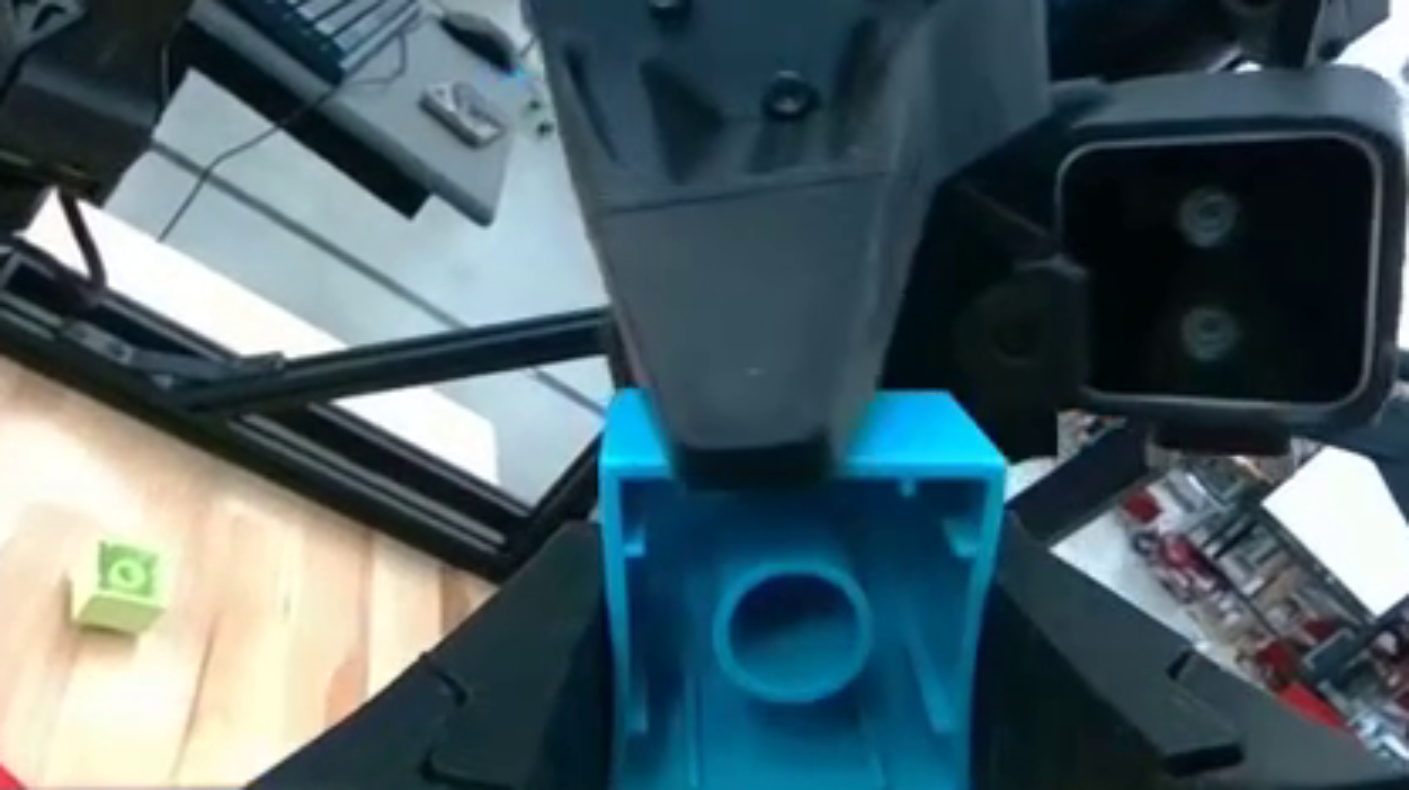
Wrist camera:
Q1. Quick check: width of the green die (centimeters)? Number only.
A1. 3.9

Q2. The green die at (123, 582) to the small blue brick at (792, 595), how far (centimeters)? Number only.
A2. 44.6

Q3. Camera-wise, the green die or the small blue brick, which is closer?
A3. small blue brick

